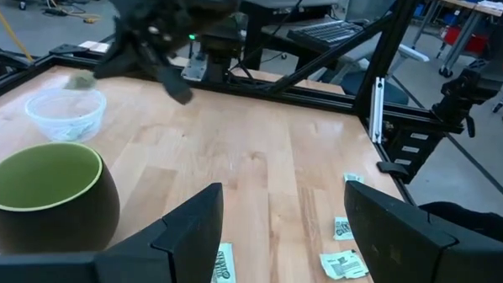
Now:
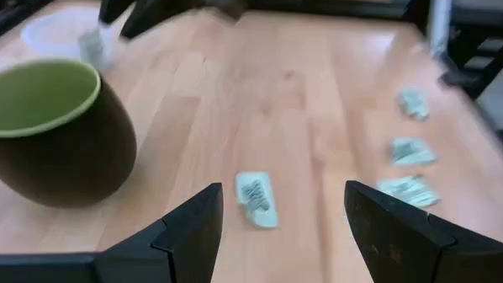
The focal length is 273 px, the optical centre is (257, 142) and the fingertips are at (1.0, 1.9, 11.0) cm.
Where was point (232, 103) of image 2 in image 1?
[205, 177]
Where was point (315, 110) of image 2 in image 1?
[274, 188]
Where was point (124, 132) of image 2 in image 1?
[114, 205]
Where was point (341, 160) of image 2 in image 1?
[294, 234]
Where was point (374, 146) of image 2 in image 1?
[321, 223]
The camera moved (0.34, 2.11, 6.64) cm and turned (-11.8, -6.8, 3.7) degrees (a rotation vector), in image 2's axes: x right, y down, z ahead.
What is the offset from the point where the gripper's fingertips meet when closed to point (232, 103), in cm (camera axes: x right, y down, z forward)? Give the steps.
Match in image 1: (205, 177)
Lens distortion: small
Without the rotation = (205, 177) rotated by (11.8, 6.8, -3.7) degrees = (239, 123)
Parallax in y = 123 - 103 = 20 px
Pixels from centre = 123 - 142 = -19 px
Depth = (focal length × move down - pixels from centre × move ahead) / parallax = (273 × 2.11 - (-19) × 6.64) / 20 = (576.03 - (-126.16)) / 20 = 702.19 / 20 = 35.1 cm
Right of the camera = (x - centre x) × depth / focal length = (232 - 257) × 35.1 / 273 = -3.2 cm
Down from the camera = (y - centre y) × depth / focal length = (103 - 142) × 35.1 / 273 = -5.0 cm
Offset = (right, down, depth) - fingertips = (-3.2, -5.0, 35.1) - (1.0, 1.9, 11.0) = (-4.2, -6.9, 24.1) cm
Between the fingers? no
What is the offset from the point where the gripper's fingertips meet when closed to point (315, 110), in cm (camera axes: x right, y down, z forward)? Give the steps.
Match in image 1: (274, 188)
Lens distortion: small
Without the rotation = (274, 188) rotated by (11.8, 6.8, -3.7) degrees = (308, 129)
Parallax in y = 129 - 110 = 19 px
Pixels from centre = 129 - 142 = -13 px
Depth = (focal length × move down - pixels from centre × move ahead) / parallax = (273 × 2.11 - (-13) × 6.64) / 19 = (576.03 - (-86.32)) / 19 = 662.35 / 19 = 34.9 cm
Right of the camera = (x - centre x) × depth / focal length = (315 - 257) × 34.9 / 273 = 7.4 cm
Down from the camera = (y - centre y) × depth / focal length = (110 - 142) × 34.9 / 273 = -4.1 cm
Offset = (right, down, depth) - fingertips = (7.4, -4.1, 34.9) - (1.0, 1.9, 11.0) = (6.4, -6.0, 23.9) cm
Between the fingers? no
